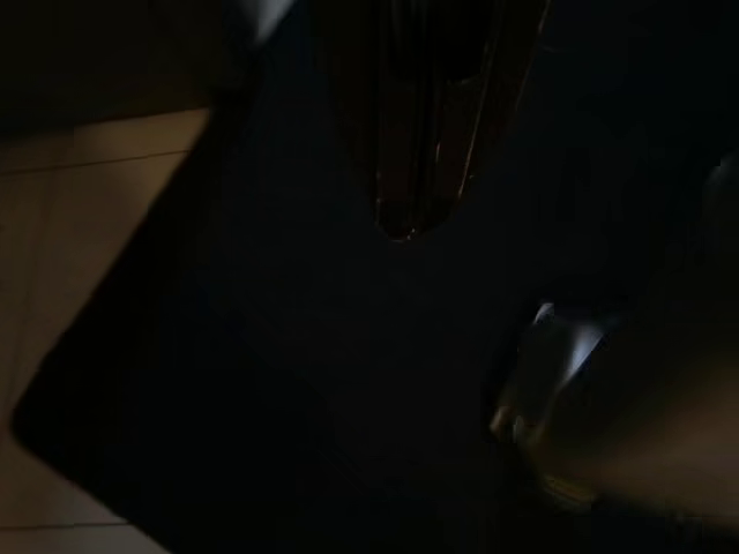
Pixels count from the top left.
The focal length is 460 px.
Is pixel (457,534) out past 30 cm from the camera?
yes
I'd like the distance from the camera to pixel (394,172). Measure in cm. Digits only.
8.0
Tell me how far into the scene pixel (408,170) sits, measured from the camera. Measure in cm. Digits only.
8.0
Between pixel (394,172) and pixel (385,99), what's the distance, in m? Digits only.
0.015
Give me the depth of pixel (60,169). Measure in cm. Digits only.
84.5
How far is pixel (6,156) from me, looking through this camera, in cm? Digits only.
87.2
